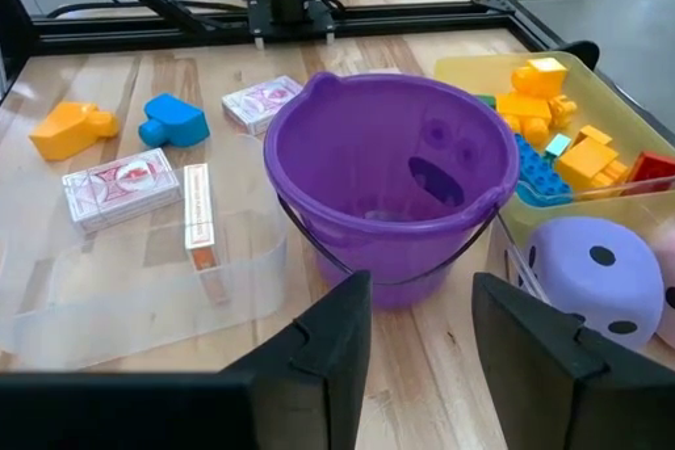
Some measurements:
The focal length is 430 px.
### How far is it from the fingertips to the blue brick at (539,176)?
about 323 millimetres

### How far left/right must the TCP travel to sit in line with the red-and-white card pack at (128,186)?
left 250 millimetres

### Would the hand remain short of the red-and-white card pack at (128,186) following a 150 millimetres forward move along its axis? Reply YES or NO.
YES

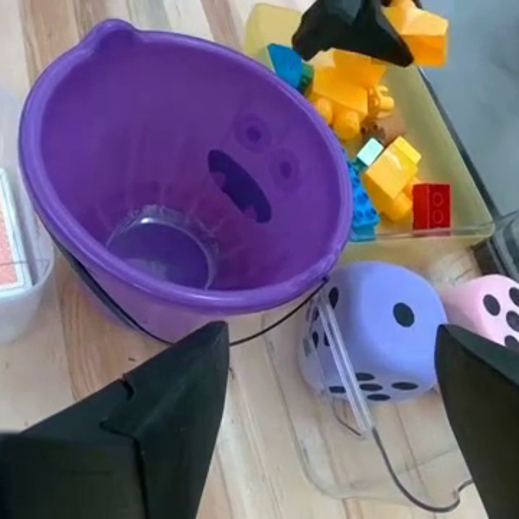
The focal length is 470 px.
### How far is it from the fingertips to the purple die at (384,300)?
about 205 millimetres

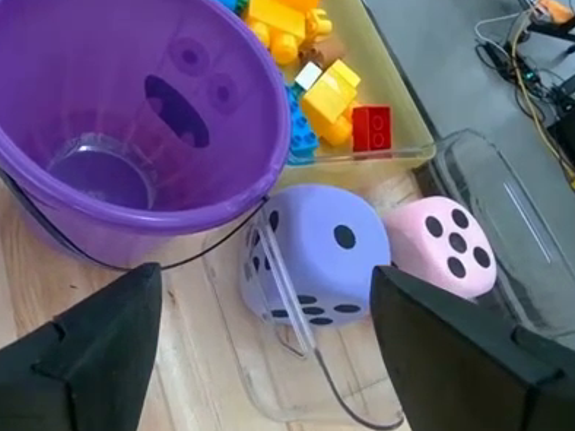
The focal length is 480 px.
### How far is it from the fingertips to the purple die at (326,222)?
about 208 millimetres

